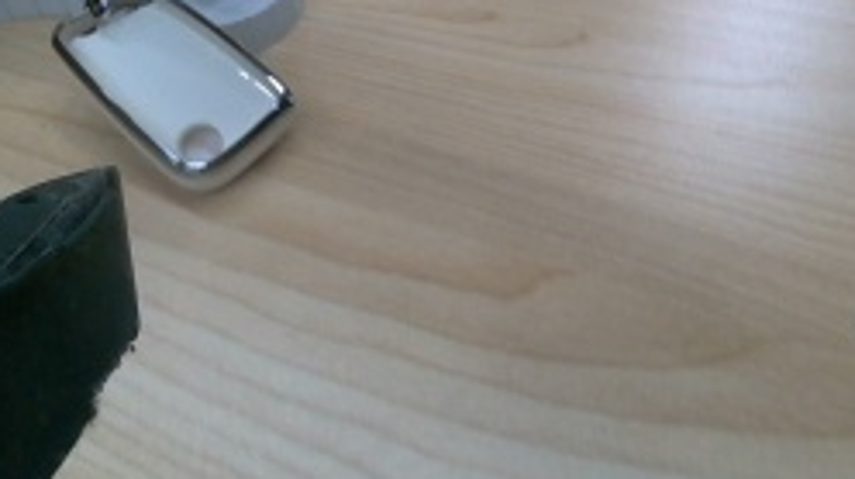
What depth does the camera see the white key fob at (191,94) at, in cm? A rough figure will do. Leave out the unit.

21

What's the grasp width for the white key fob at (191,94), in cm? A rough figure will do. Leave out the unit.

4

